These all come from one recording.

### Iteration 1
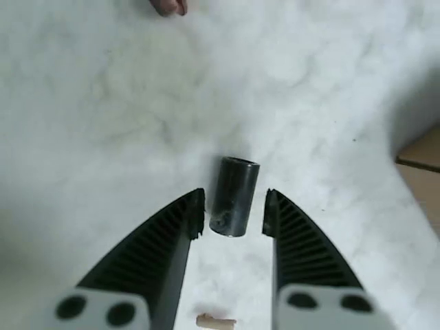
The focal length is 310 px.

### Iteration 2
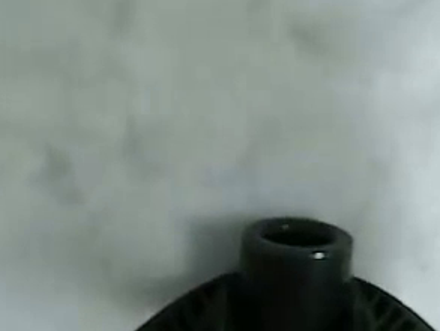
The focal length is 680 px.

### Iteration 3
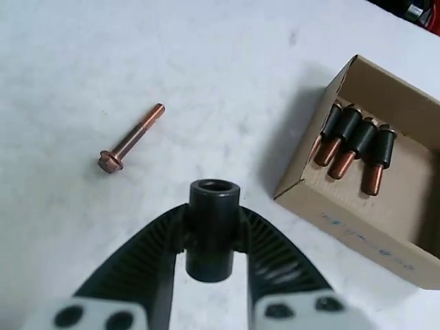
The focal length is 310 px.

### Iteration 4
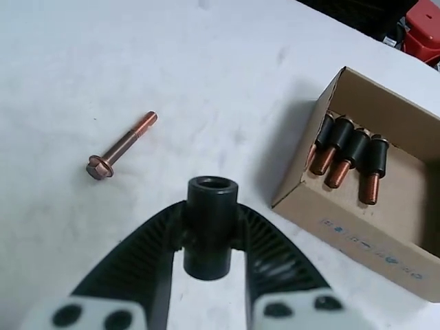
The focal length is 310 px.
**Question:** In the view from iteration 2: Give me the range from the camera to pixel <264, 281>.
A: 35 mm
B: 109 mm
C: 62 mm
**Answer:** B

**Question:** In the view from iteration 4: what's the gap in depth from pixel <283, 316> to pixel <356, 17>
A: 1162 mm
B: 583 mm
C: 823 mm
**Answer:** B

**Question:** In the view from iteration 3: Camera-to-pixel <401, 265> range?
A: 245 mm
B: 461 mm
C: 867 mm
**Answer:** A

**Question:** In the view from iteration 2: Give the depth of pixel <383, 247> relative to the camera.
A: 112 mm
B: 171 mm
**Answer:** A

